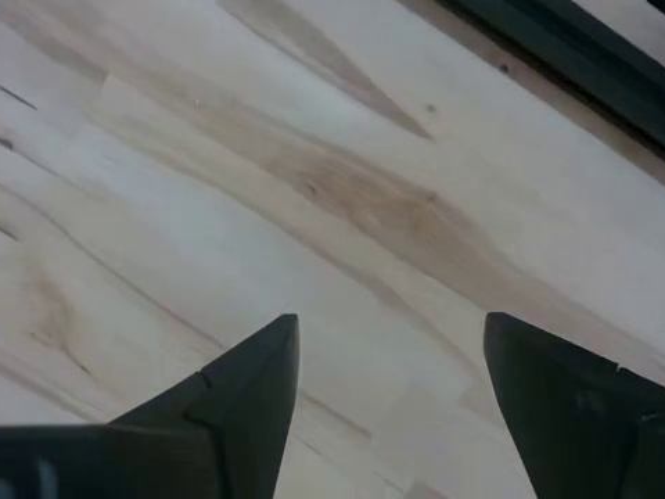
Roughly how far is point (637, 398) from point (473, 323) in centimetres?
14.4

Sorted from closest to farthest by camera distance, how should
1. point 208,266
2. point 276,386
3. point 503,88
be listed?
point 276,386
point 503,88
point 208,266

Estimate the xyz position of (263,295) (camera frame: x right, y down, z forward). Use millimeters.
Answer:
(-31, 21, 207)

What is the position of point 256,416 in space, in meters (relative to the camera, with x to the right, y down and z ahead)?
(-0.012, 0.027, 0.073)

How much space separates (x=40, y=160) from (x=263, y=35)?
4.46 inches

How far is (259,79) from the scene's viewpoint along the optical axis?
0.629 feet

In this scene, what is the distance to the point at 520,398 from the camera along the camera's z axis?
87 mm

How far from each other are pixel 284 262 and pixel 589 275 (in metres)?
0.14

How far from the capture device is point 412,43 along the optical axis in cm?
18.5

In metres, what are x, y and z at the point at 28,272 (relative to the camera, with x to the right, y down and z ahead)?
(-0.141, 0.011, 0.212)

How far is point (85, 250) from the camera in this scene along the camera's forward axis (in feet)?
0.69

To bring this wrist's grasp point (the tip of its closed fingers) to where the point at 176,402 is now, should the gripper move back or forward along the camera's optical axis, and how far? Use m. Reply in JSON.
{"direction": "back", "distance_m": 0.044}

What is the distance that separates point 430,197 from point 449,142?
25 millimetres

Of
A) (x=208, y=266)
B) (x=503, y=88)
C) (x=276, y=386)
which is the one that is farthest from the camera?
(x=208, y=266)

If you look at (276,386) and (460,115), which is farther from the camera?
(460,115)

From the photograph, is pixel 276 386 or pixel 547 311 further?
pixel 547 311

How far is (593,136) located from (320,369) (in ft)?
0.52

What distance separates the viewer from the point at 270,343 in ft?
0.28

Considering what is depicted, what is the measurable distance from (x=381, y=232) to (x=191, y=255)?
0.283 feet

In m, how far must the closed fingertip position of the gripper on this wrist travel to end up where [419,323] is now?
0.10

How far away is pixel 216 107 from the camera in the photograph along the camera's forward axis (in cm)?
19.5

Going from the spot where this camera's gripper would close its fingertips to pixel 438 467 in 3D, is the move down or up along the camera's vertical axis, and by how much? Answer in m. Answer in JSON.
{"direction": "down", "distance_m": 0.088}

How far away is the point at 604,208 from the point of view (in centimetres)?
19.2

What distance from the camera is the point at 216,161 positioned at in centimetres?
19.8

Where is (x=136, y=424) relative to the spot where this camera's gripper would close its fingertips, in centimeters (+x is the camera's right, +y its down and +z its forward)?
(-4.0, 0.3, -5.0)

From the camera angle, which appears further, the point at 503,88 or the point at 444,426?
the point at 444,426

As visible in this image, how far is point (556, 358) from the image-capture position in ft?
0.25
